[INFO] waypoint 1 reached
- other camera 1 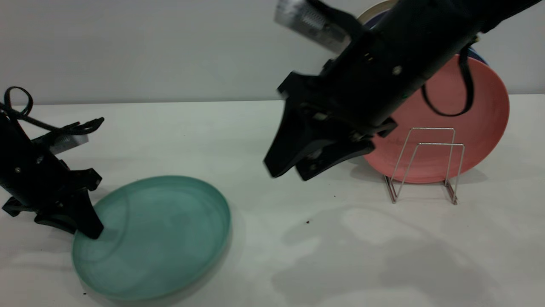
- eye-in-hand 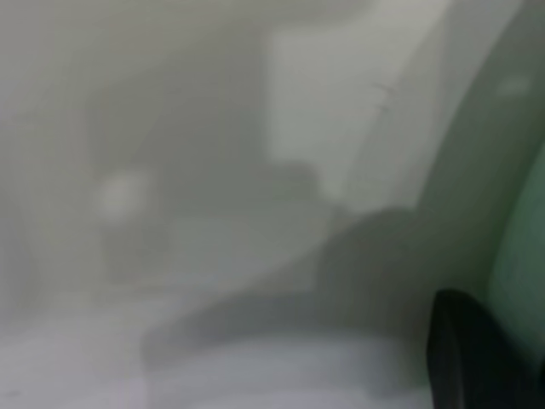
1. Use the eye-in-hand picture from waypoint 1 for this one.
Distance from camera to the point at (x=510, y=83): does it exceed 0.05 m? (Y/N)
Y.
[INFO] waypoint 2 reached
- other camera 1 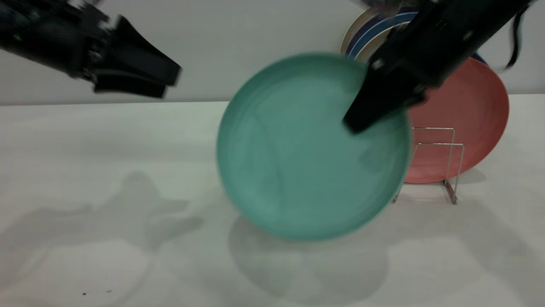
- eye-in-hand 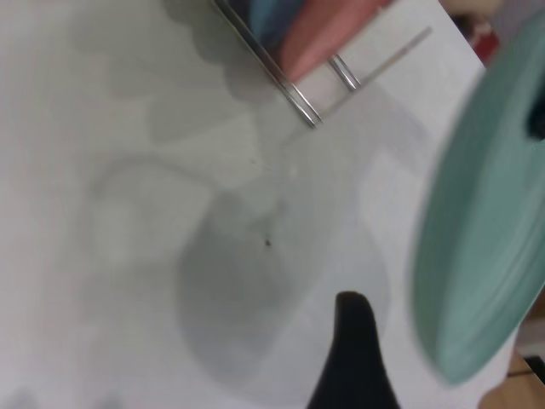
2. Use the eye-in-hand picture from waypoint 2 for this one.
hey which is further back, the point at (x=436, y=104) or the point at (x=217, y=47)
The point at (x=436, y=104).
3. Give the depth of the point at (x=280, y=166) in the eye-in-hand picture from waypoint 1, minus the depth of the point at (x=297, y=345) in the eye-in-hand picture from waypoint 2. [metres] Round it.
-0.26 m.
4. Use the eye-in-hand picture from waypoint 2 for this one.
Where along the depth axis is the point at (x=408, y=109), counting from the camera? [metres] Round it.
0.57 m.
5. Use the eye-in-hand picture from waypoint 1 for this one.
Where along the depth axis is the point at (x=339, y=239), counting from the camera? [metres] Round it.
0.12 m.
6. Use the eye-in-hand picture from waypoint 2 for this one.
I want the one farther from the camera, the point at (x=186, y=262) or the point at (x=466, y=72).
The point at (x=466, y=72).
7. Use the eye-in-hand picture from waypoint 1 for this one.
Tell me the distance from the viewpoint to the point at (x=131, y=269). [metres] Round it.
0.10 m.
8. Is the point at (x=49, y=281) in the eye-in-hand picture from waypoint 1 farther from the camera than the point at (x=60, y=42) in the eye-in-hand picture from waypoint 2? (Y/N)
N.
